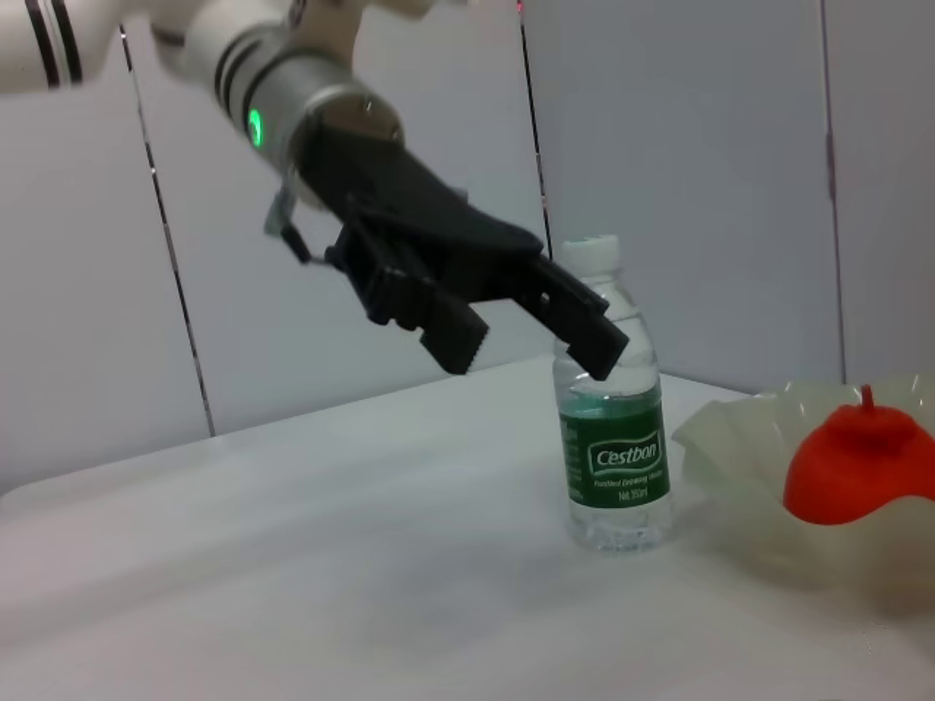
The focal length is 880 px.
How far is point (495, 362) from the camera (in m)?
0.998
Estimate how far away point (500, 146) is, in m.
0.958
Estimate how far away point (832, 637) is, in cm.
39.5
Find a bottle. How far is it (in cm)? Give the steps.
Pixel: (612, 422)
Edges: (557, 399), (661, 387)
Size in the image = √((661 - 557)² + (399 - 387)²) = 105 px
Physical size ≈ 5.8 cm
Depth = focal length × physical size / size in the image = 880 × 5.8 / 105 = 48.6 cm
